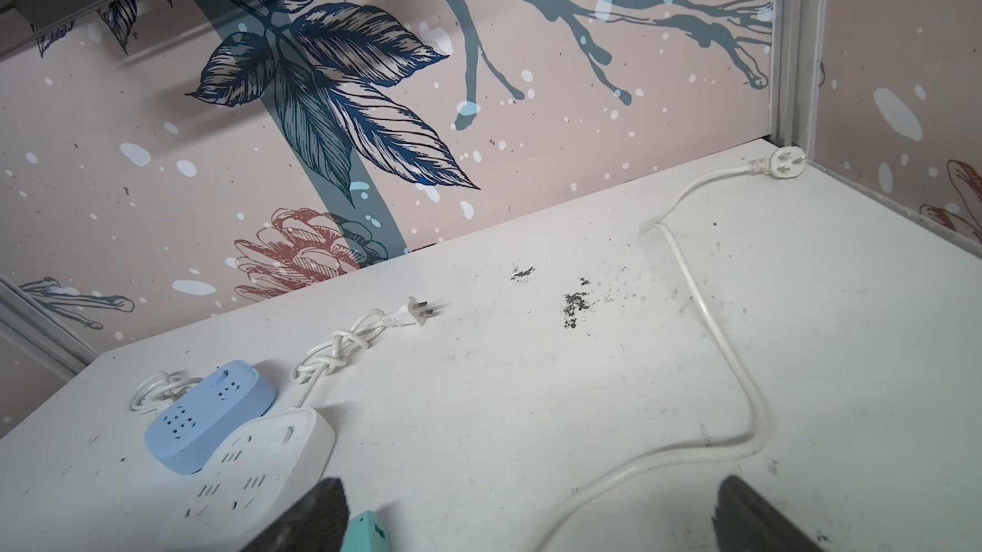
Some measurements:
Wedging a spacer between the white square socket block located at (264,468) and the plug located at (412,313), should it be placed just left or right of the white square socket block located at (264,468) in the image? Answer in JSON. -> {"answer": "right"}
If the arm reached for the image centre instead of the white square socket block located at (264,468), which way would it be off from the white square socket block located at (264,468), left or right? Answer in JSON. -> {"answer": "right"}
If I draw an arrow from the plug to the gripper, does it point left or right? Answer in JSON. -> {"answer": "right"}
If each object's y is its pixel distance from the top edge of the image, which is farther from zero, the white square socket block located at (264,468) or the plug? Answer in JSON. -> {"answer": "the white square socket block"}
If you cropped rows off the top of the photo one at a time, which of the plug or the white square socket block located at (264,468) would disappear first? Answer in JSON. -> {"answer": "the plug"}
